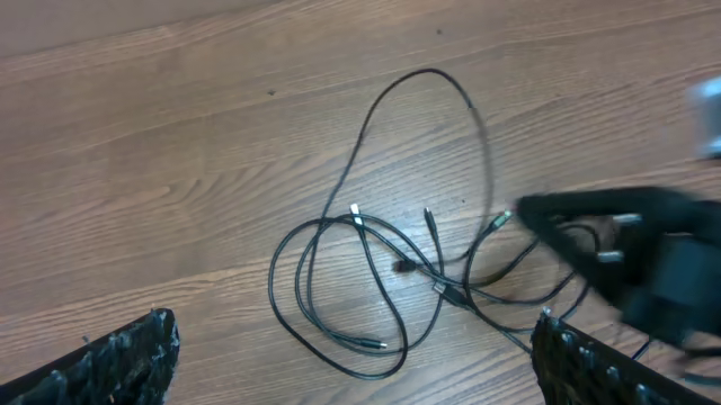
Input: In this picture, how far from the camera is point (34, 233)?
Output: 463 mm.
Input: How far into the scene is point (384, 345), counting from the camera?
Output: 419 mm.
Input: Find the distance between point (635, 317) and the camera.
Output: 171 mm.
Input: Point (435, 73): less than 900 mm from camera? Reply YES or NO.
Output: YES.
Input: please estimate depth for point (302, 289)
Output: 437 mm.
